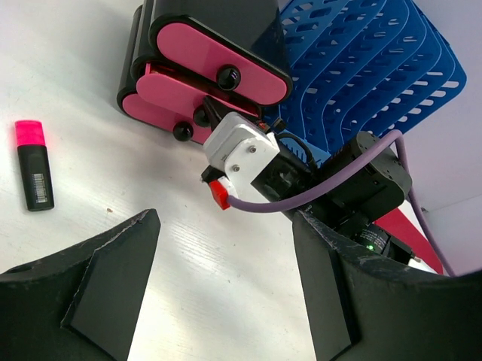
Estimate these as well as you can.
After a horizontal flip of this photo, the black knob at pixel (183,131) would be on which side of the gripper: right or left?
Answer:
right
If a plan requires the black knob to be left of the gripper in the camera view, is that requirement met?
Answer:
yes
